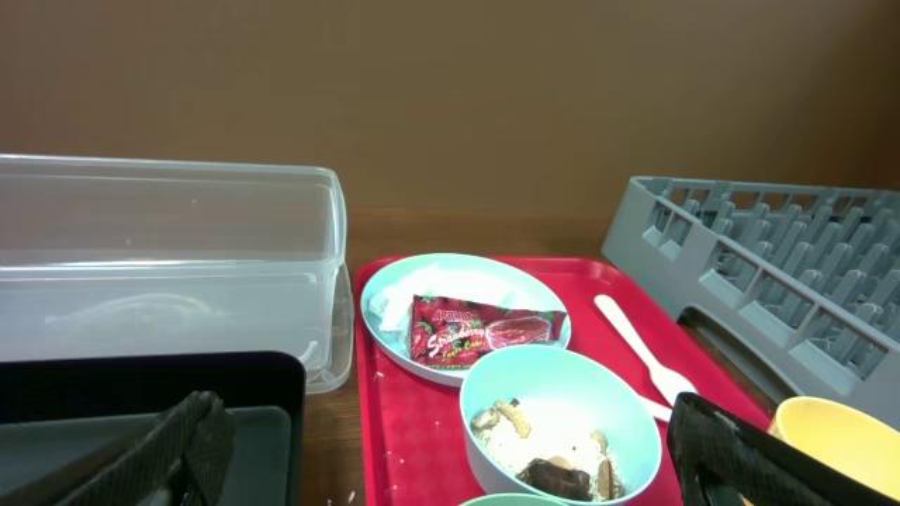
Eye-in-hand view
Query: How far are the tips of the gripper jaws from the small bowl @ 554,387 in millimeters? A rough figure will do. Answer in JSON.
Result: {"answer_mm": 250}
Query: Need the left-right offset of the spoon @ 636,342 wrt the fingertips. Use millimeters. A rough figure will do. Answer in JSON. Count right as positive.
Result: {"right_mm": 169}
Query: How far in front of the tool tip does the wrapper @ 478,331 sit along the gripper's axis, ignoring sideways offset in millimeters? A rough figure will do. Answer in JSON.
Result: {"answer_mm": 234}
Query: Side of the wrapper @ 478,331 with respect to the end effector: left or right? Answer in JSON.
Result: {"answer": "right"}
Query: What's the along-axis gap between the gripper tips and the spoon @ 636,342 in millimeters? A rough figure will do. Answer in JSON.
Result: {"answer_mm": 269}
